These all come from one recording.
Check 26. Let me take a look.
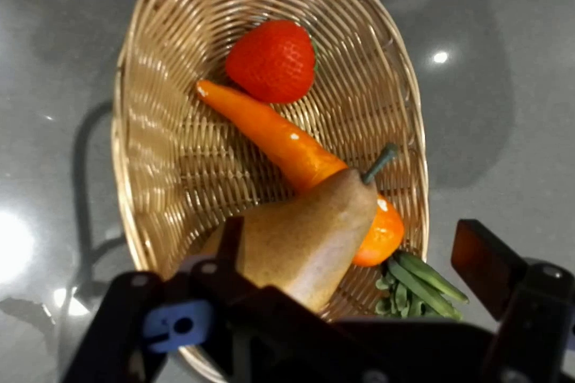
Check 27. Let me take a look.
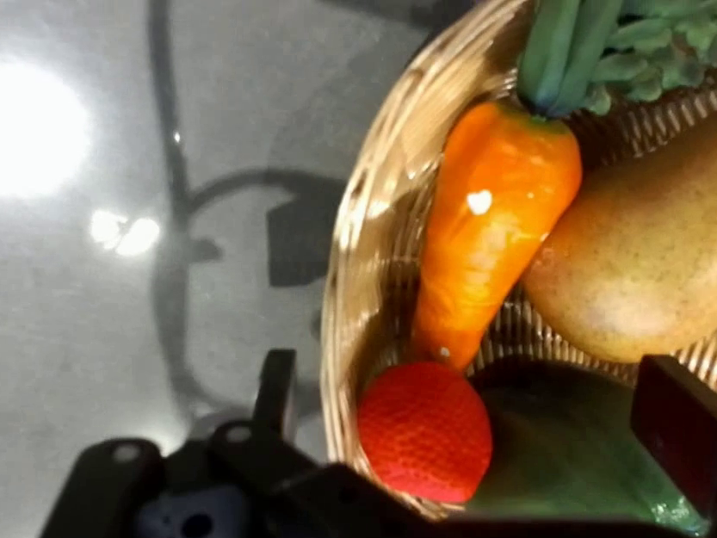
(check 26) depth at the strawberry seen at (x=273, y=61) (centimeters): 19.6
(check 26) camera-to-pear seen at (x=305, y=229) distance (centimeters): 16.4
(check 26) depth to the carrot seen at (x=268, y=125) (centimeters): 21.0
